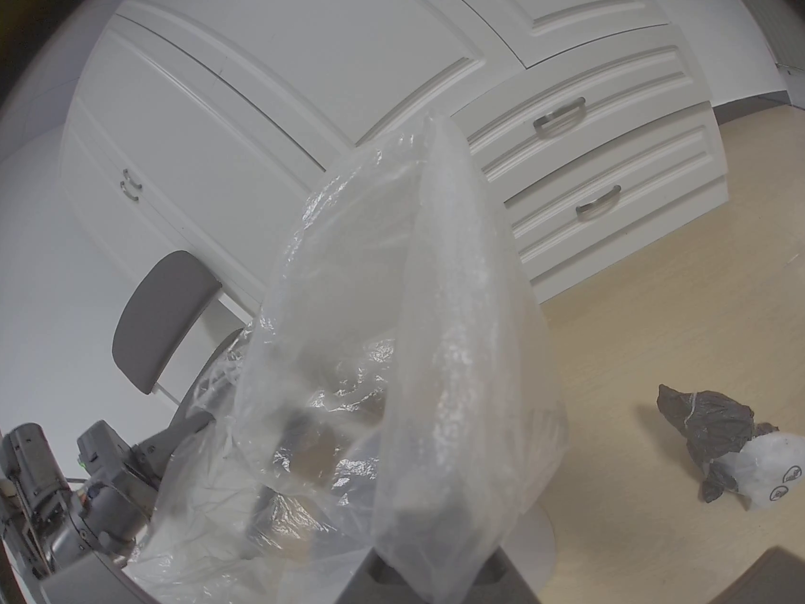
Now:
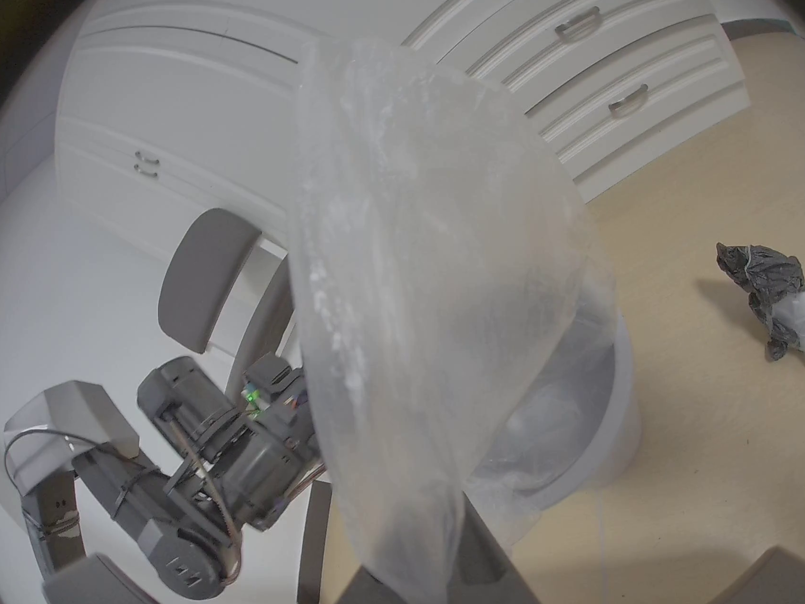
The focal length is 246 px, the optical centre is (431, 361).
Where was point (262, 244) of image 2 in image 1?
[221, 298]
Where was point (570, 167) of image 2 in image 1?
[528, 269]
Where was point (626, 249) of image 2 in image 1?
[572, 361]
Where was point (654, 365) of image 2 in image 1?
[579, 494]
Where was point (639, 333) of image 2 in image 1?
[570, 457]
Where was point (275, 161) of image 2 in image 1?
[242, 221]
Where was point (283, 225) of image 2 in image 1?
[243, 284]
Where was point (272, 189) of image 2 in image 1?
[237, 248]
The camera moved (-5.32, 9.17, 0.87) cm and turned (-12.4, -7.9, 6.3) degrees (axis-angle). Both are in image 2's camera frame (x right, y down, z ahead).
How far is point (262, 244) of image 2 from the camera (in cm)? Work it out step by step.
Same point in image 1: (221, 298)
Lens distortion: too large to triangulate
Estimated depth ≈ 55.2 cm
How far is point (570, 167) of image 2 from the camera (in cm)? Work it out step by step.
Same point in image 1: (528, 269)
Lens distortion: too large to triangulate
Estimated depth ≈ 41.0 cm
